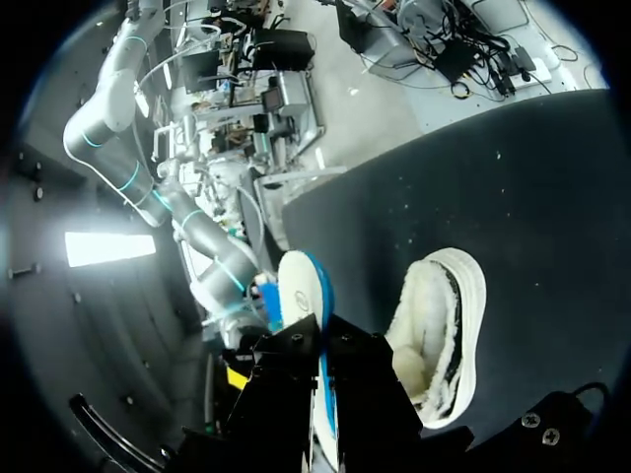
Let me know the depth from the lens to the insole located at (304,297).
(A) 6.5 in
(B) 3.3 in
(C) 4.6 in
(C)
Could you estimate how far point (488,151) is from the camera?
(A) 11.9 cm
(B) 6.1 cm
(A)
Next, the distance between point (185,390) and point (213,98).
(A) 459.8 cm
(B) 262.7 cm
(A)
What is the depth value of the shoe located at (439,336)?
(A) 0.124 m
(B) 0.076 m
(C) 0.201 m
(C)
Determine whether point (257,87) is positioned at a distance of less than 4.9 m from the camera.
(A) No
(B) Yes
(B)
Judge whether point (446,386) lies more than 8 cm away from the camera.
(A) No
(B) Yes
(B)
